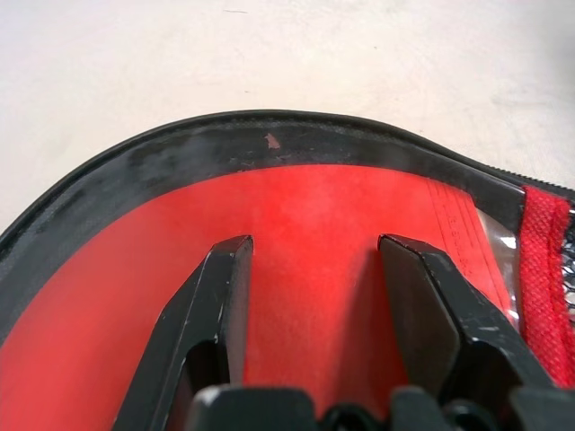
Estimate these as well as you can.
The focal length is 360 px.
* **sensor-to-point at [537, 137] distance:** 5.2 inches
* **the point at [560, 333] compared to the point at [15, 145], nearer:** the point at [560, 333]
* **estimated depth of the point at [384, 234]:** 4.1 inches
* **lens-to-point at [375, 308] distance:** 3.8 inches
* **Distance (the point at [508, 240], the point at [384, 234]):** 1.5 inches
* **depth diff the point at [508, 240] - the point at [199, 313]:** 1.6 inches
